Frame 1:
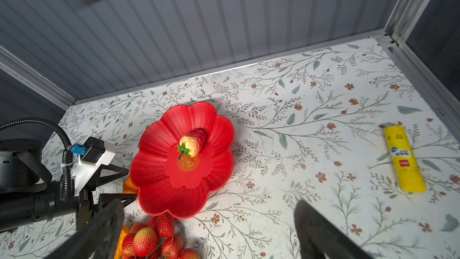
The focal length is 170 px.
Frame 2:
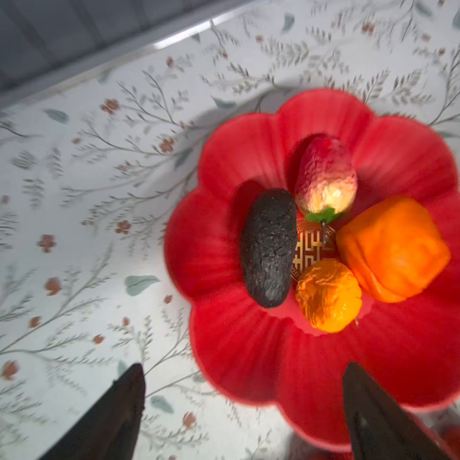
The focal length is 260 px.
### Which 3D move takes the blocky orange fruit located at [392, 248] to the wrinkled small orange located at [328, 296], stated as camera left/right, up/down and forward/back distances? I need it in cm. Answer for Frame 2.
left: 4.2, then down: 3.4, then forward: 1.0

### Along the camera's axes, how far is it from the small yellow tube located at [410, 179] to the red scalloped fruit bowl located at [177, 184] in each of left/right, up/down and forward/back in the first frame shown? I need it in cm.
left: 37.5, then down: 6.2, then forward: 13.8

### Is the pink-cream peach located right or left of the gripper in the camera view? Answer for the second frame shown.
right

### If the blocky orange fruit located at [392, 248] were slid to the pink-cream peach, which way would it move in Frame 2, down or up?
up

